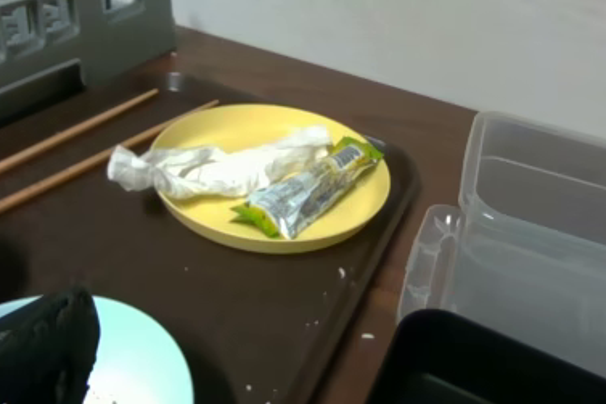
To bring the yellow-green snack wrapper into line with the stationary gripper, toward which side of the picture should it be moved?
right
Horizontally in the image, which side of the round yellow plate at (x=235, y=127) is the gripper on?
right
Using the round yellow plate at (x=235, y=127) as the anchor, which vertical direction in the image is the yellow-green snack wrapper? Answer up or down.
down
